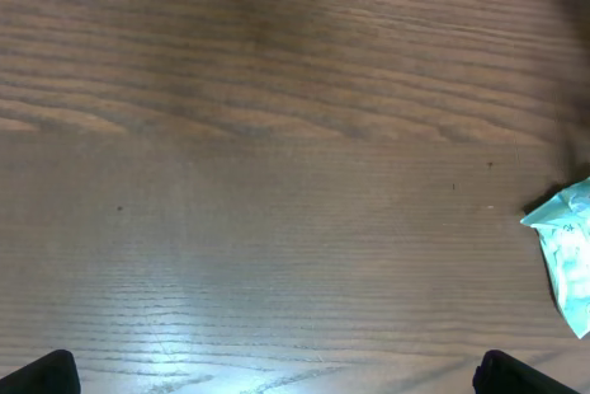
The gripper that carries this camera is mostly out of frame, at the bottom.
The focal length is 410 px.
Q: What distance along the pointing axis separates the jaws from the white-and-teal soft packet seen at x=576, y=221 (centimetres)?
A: 22.9cm forward.
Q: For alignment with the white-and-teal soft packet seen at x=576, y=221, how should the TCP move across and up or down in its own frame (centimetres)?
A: Go 24.5cm to the right and 6.7cm down.
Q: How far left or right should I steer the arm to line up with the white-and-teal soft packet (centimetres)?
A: Around 24.5cm to the right.
